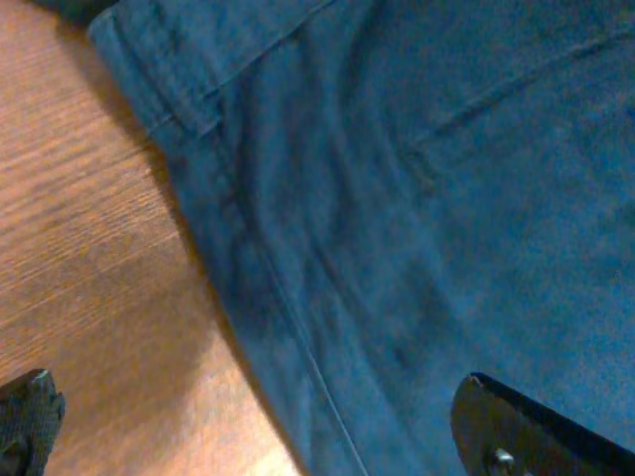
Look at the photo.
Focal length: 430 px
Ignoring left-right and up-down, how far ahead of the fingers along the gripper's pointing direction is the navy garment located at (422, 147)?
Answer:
Around 6.7 cm forward.
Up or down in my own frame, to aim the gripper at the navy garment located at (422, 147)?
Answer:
It's up in the gripper's frame.
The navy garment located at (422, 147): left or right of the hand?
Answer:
The answer is right.
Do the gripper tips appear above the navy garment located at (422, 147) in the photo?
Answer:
No.
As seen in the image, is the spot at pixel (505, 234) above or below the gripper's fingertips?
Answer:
The spot at pixel (505, 234) appears above the gripper's fingertips in the image.
